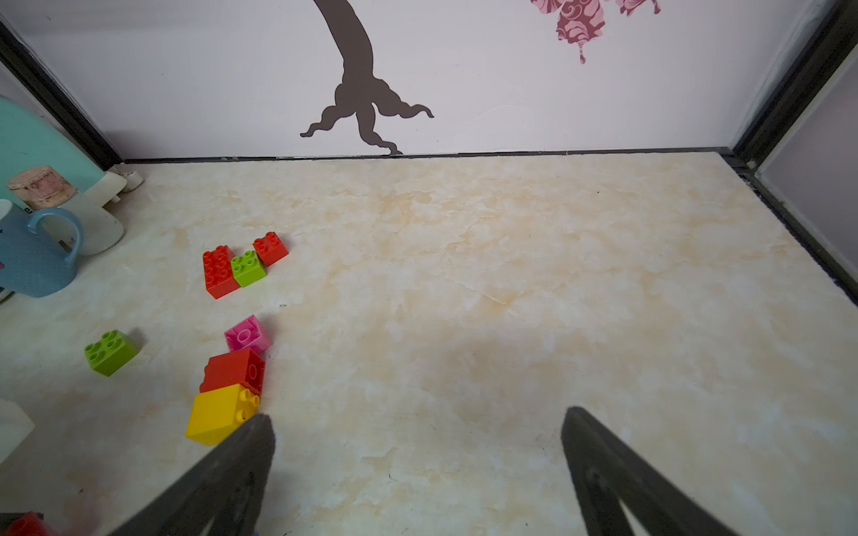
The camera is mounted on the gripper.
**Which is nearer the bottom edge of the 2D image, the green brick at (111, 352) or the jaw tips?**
the jaw tips

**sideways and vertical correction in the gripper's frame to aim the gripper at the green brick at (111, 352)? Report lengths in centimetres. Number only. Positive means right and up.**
-32.3, -13.7

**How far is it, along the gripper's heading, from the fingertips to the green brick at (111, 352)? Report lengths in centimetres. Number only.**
17.5

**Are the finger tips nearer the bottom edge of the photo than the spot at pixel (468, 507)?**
no

